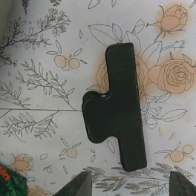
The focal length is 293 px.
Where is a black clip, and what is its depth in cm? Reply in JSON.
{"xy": [118, 105], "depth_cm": 21.8}
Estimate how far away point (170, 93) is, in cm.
22.3
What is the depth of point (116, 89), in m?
0.214
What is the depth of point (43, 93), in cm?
23.0
